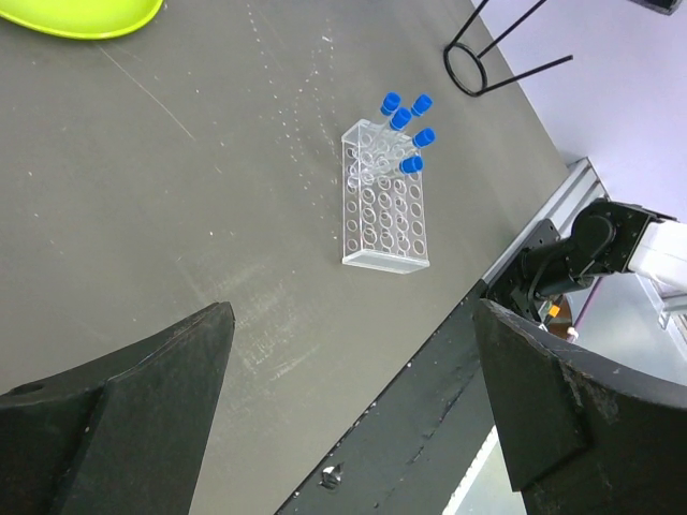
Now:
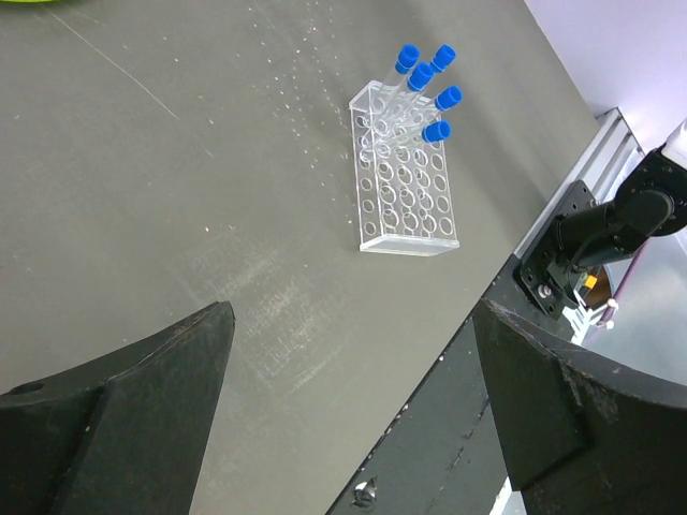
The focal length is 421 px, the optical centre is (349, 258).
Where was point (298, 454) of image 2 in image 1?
[275, 434]
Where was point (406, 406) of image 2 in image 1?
[374, 403]
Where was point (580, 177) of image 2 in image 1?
[548, 216]
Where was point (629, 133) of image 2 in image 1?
[597, 181]
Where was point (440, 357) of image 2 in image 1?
[408, 364]
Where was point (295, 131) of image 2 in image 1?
[293, 157]
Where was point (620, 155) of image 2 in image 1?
[588, 199]
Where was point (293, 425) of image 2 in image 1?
[272, 408]
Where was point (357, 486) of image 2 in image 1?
[325, 469]
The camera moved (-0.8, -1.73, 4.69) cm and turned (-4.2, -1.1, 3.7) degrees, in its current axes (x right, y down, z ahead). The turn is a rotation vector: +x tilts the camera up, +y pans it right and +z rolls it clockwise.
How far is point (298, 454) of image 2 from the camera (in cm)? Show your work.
Same point in image 1: (275, 434)
Lens distortion: small
With the camera's turn undone = (275, 434) rotated by (4.2, 1.1, -3.7) degrees = (295, 402)
Shift in y = 402 - 454 = -52 px
Pixels from centre = 402 - 258 = 144 px
Depth = (focal length × move down - pixels from centre × move ahead) / shift = (421 × (-1.73) - 144 × 4.69) / (-52) = (-728.33 - 675.36) / (-52) = -1403.69 / (-52) = 27.0 cm
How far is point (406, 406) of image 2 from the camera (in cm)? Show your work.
Same point in image 1: (374, 403)
Lens distortion: small
With the camera's turn undone = (374, 403) rotated by (4.2, 1.1, -3.7) degrees = (390, 367)
Shift in y = 367 - 406 = -39 px
Pixels from centre = 367 - 258 = 109 px
Depth = (focal length × move down - pixels from centre × move ahead) / shift = (421 × (-1.73) - 109 × 4.69) / (-39) = (-728.33 - 511.21) / (-39) = -1239.54 / (-39) = 31.8 cm
